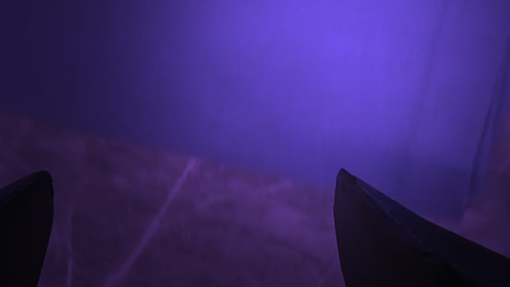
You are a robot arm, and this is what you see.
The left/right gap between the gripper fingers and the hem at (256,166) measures 25 mm right.
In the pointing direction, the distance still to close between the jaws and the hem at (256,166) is 49 mm.
